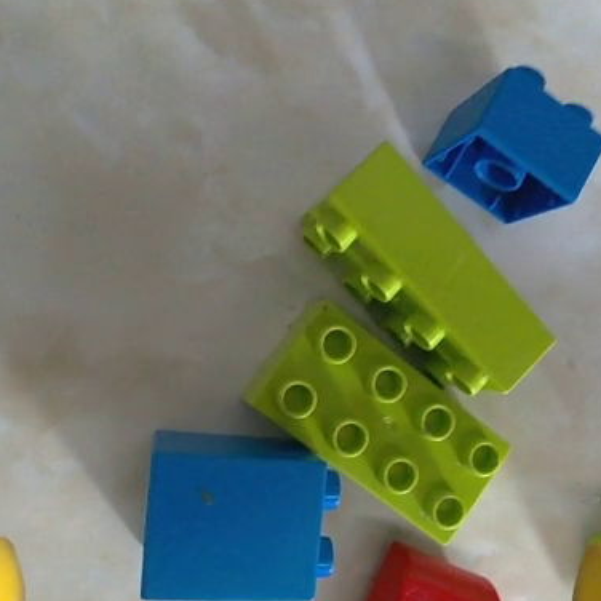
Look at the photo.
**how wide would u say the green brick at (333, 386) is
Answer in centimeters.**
Width-wise, the green brick at (333, 386) comes in at 3 cm.

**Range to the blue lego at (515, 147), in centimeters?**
The blue lego at (515, 147) sits 15 cm from the camera.

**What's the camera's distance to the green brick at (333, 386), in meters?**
The green brick at (333, 386) lies at roughly 0.15 m from the camera.

